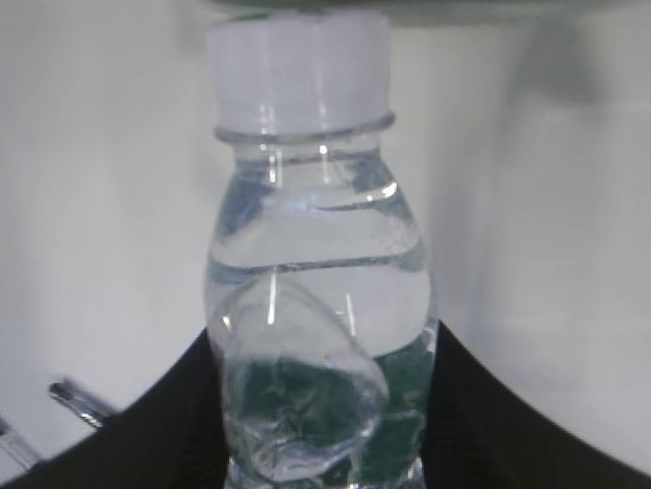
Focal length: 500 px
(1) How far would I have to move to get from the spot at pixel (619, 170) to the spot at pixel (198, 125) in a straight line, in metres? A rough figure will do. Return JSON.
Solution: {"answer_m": 0.18}
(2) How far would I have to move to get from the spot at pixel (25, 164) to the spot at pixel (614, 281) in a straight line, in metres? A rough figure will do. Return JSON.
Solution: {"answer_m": 0.29}
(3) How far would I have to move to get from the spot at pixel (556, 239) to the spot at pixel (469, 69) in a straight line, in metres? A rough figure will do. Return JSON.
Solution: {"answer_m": 0.08}
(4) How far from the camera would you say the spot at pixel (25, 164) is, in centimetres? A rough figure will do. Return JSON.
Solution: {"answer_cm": 27}
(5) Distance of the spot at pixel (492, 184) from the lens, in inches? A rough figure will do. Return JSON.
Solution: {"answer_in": 8}
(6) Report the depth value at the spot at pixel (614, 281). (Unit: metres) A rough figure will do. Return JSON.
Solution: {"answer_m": 0.20}
